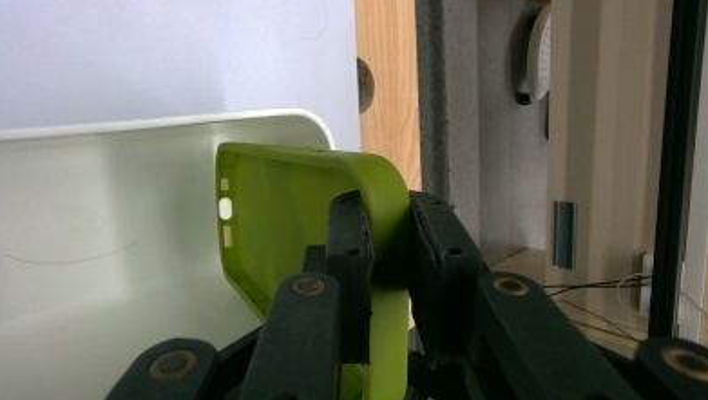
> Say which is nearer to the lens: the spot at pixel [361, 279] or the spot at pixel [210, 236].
The spot at pixel [361, 279]
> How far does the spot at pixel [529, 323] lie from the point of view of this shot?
6.2cm
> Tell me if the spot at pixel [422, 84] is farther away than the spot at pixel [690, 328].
Yes
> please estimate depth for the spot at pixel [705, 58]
90.2cm
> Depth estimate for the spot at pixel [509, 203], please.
177.1cm
